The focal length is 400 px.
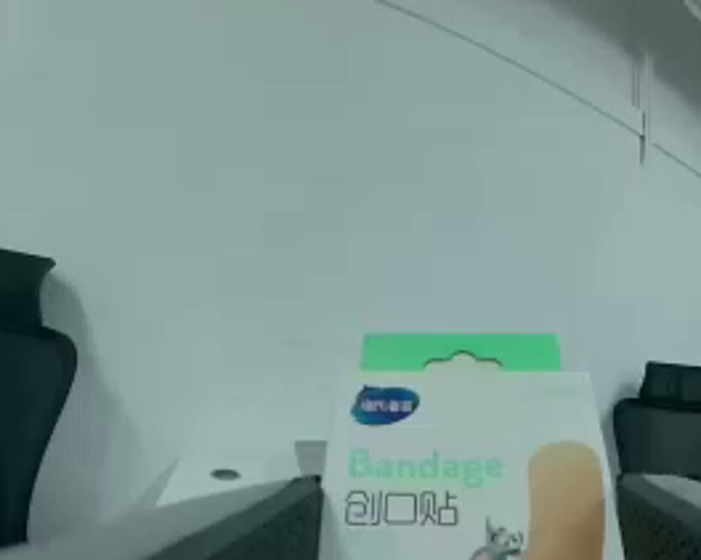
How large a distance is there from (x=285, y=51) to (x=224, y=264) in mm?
609

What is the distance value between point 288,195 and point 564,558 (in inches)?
41.37

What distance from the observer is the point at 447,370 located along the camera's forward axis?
102 mm

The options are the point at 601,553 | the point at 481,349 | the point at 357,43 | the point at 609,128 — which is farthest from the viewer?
the point at 609,128

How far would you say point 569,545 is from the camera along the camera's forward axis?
6.9 cm

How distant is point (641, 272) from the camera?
4.320 feet

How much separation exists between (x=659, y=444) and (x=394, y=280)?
1.10 m

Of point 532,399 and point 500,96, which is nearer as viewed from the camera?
point 532,399

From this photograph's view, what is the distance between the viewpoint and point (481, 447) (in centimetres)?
8.9

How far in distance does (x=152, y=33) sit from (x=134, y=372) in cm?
87.0

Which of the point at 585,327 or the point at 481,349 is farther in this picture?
the point at 585,327

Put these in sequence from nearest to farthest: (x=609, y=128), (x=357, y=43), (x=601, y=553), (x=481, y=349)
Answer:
(x=601, y=553) < (x=481, y=349) < (x=357, y=43) < (x=609, y=128)

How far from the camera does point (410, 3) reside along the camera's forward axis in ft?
3.88

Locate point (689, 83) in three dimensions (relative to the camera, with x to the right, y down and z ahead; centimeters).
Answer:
(174.6, -112.7, 152.8)

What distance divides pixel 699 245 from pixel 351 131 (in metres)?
1.69

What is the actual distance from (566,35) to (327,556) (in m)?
1.86

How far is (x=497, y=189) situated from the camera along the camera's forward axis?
1193mm

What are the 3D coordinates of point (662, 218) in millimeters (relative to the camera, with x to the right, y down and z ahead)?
(1326, -286, 1373)

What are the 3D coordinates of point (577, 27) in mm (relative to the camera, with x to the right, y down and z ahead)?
(894, -1111, 1357)

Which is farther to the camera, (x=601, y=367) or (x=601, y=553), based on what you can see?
(x=601, y=367)

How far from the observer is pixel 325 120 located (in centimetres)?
109.4

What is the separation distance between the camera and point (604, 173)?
130.8cm

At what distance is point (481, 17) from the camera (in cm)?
124.1
